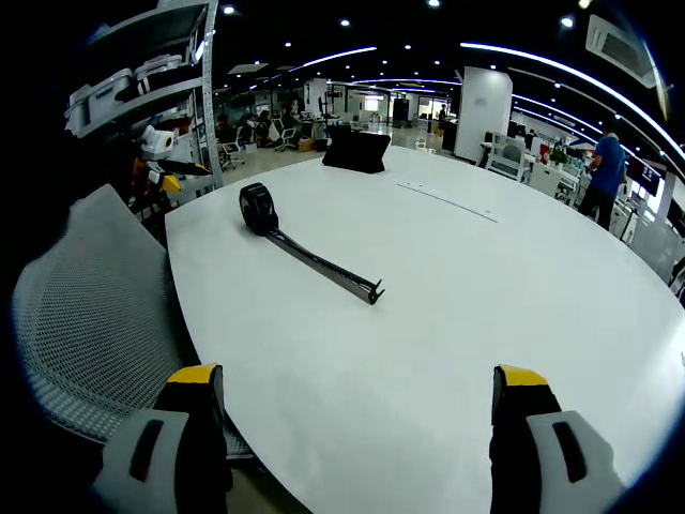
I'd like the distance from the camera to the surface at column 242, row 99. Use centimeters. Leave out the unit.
442.3

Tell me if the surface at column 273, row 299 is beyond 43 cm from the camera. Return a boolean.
false

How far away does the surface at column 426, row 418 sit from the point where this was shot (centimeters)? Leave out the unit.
15.8

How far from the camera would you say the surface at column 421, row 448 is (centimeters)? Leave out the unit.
13.6

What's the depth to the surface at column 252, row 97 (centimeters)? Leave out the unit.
455.5

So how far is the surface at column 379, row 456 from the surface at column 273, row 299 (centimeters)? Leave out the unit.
21.3

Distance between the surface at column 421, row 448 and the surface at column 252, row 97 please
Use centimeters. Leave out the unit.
699.5

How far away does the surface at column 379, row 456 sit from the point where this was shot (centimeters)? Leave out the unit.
13.3

